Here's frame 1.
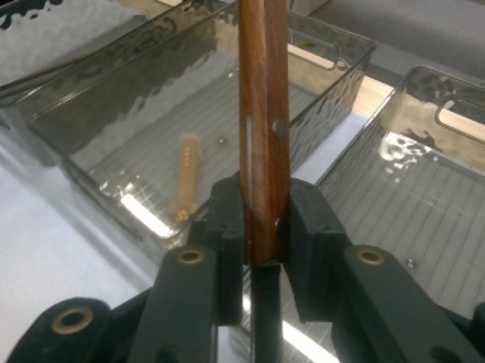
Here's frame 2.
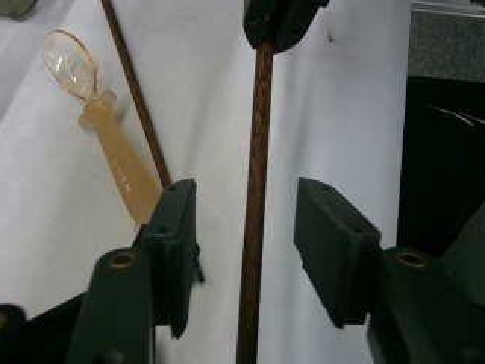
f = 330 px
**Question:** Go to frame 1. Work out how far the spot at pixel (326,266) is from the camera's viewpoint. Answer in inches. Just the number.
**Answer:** 2.9

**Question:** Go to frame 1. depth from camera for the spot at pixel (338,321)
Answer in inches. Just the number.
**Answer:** 2.9

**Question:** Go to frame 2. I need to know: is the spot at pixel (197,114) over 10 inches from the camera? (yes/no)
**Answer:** no

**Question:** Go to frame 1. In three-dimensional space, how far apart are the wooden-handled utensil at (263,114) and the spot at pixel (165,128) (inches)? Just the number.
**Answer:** 10.3

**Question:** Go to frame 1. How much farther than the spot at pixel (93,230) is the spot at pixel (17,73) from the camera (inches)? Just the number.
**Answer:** 4.4

